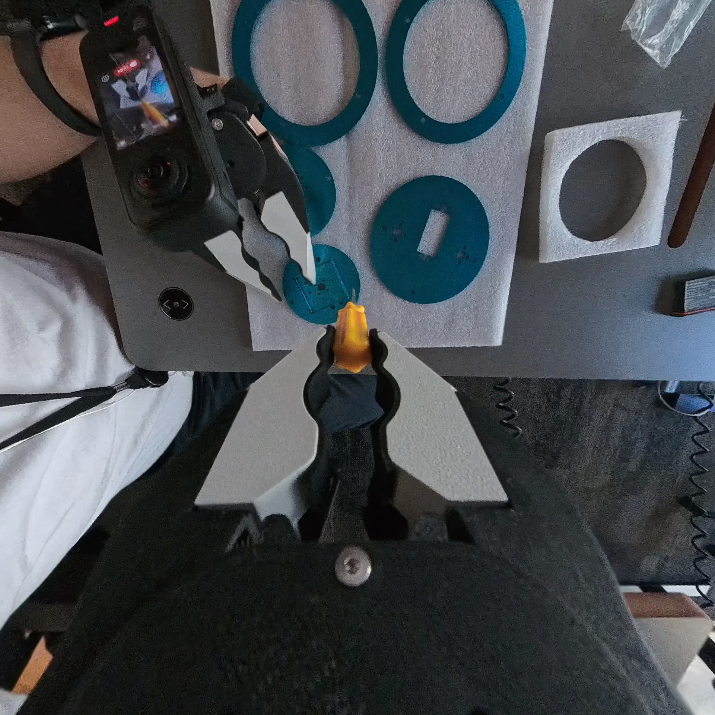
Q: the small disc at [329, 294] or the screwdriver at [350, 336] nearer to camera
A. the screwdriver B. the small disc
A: A.
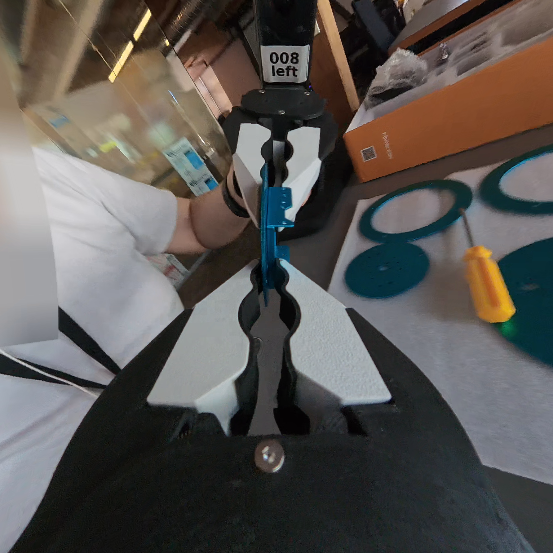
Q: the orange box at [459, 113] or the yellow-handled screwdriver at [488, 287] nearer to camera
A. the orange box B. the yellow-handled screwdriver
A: B.
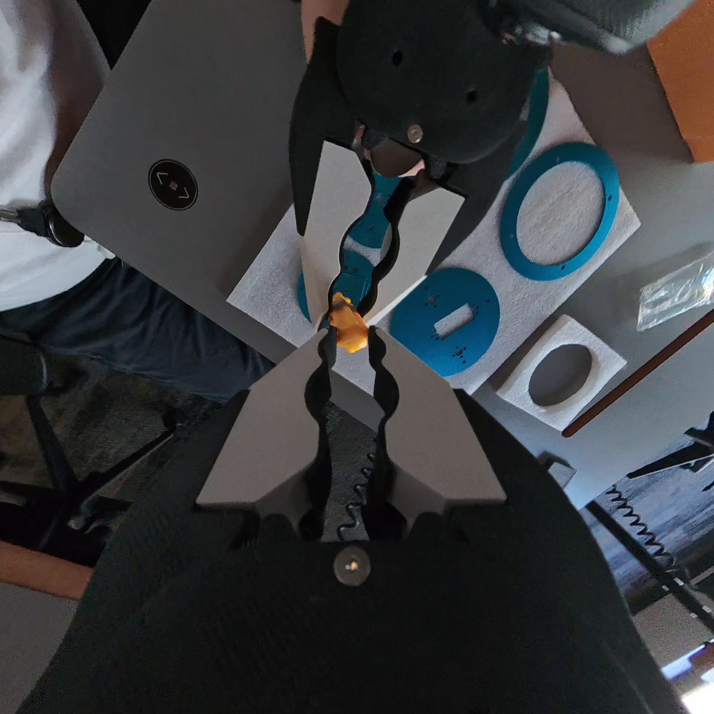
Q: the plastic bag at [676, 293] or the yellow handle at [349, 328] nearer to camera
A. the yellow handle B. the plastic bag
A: A.
